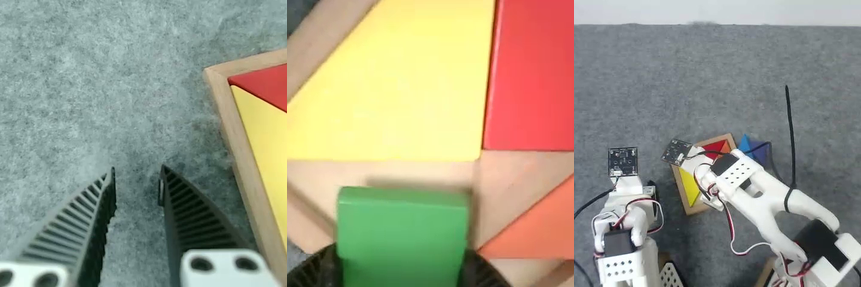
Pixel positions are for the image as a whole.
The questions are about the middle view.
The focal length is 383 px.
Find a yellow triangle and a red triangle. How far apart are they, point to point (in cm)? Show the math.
Yellow triangle: at (396, 89), depth ~ 10.7 cm
Red triangle: at (566, 71), depth ~ 10.6 cm
Gap in the image plane ~ 4.7 cm
Depth gap = 10.7 - 10.6 = 0.1 cm
Distance = sqrt(gap in the image plane**2 + depth gap**2) = sqrt(4.7**2 + 0.1**2) = 4.7 cm
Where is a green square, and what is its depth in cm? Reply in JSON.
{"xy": [402, 245], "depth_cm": 11.0}
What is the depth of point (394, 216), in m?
0.11
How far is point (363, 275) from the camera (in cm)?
11.5
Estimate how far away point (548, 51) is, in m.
0.10
